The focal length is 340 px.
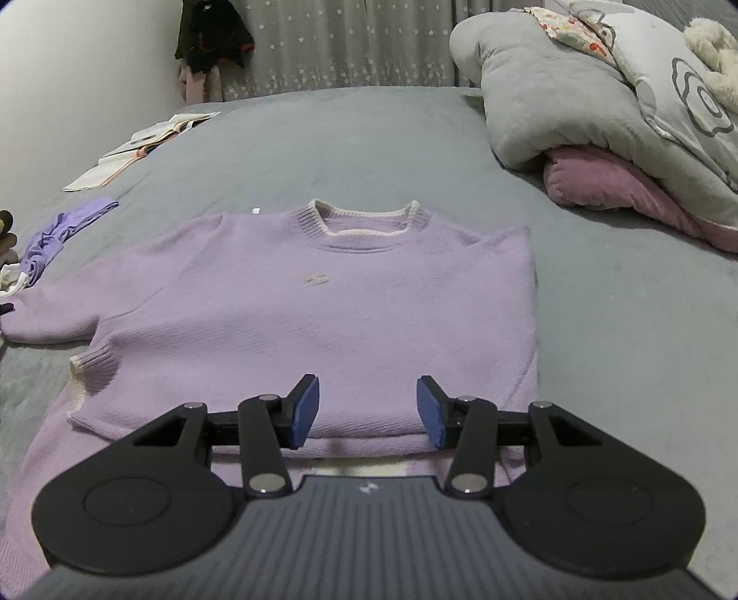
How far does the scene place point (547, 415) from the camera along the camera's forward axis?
0.081 metres

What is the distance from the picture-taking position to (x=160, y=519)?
42 millimetres

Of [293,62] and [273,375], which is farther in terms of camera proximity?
[293,62]

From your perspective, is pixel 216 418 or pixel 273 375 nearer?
pixel 216 418

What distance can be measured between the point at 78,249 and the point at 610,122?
33.60 inches

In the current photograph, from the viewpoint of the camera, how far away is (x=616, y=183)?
0.344 m

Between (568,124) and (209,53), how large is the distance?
232.1cm

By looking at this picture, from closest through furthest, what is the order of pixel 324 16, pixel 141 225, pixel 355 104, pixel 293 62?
pixel 141 225, pixel 355 104, pixel 324 16, pixel 293 62

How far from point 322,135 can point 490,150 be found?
0.359 m

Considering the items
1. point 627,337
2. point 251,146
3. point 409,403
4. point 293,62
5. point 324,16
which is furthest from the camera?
point 293,62

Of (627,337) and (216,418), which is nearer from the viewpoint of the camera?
(216,418)

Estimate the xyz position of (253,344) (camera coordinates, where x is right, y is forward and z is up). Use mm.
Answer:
(-93, 258, -33)

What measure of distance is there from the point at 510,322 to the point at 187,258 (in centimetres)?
33.7

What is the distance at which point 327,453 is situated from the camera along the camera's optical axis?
18.9cm

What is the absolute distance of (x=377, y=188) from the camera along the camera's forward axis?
1.517 feet

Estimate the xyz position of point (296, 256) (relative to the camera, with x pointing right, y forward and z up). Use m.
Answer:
(-0.074, 0.335, 0.046)

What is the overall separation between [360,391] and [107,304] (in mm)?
319

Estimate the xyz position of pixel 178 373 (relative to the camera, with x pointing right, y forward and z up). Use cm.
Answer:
(-15.5, 24.1, -5.6)

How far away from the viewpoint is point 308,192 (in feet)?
1.544

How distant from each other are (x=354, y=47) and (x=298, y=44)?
1.280 feet

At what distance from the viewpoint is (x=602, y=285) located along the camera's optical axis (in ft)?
0.948

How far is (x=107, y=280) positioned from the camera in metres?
0.356

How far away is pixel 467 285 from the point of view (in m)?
0.279
